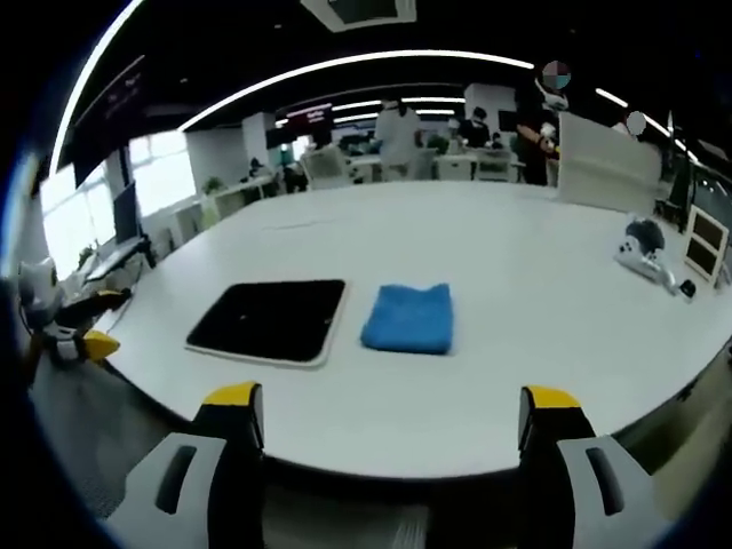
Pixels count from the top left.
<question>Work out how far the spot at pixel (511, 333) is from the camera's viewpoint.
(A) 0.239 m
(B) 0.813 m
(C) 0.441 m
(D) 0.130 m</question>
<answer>(A)</answer>
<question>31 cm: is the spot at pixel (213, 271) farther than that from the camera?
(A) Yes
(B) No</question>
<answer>(A)</answer>
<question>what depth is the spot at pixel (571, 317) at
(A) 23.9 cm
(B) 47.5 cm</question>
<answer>(A)</answer>
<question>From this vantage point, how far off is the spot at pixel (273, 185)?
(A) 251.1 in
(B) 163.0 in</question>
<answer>(B)</answer>
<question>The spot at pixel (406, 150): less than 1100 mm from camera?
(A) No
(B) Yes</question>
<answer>(A)</answer>
